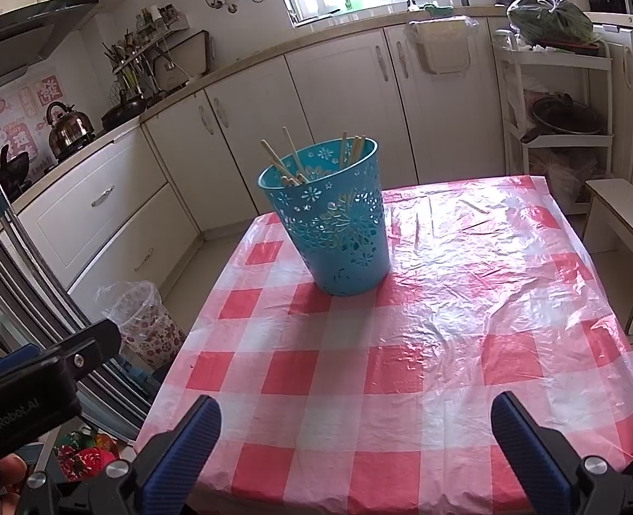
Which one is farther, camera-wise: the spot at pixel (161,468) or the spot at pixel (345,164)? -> spot at pixel (345,164)
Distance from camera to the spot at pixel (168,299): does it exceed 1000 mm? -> yes
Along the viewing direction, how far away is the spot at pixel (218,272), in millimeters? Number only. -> 1456
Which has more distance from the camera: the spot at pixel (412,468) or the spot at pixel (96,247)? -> spot at pixel (96,247)
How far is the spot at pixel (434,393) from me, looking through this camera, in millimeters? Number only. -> 258
